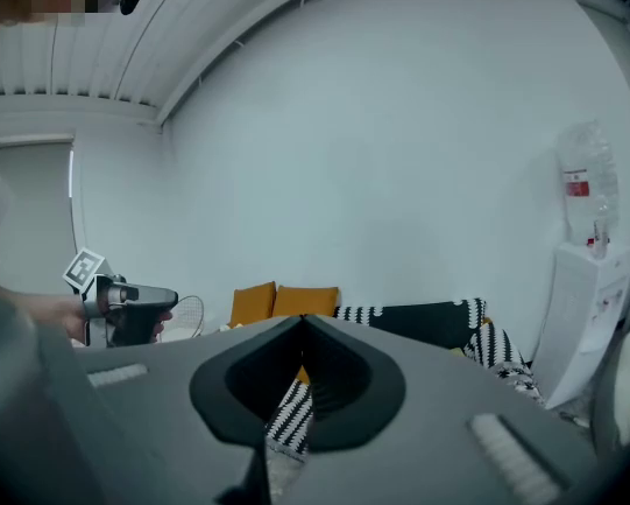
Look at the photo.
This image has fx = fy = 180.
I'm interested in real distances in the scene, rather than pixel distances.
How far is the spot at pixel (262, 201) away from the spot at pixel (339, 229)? Roughly 61.8 centimeters.
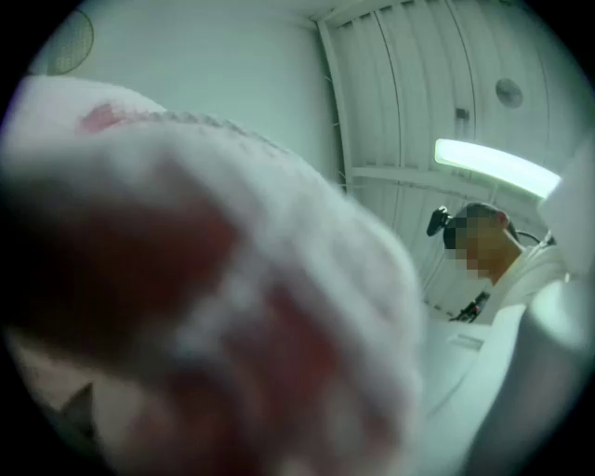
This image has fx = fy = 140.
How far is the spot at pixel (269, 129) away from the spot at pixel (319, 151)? Roughly 73.0 centimeters.
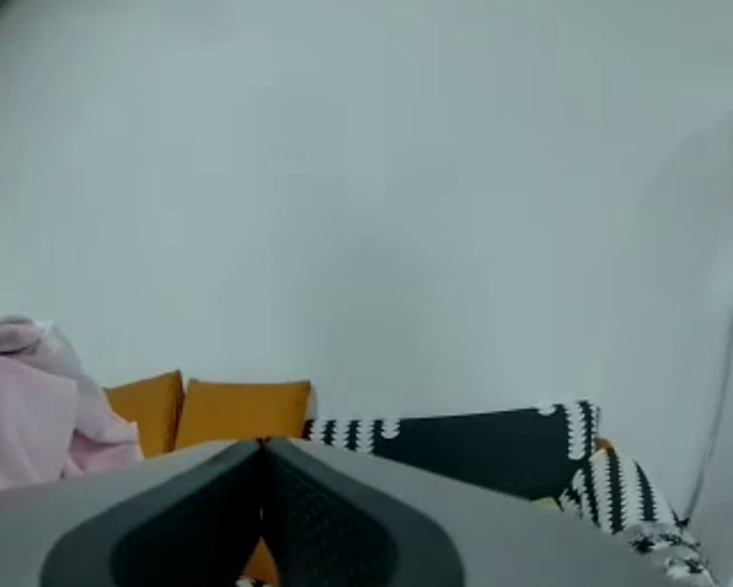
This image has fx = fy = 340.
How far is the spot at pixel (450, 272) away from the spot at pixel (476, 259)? Roughly 8.0 centimeters.
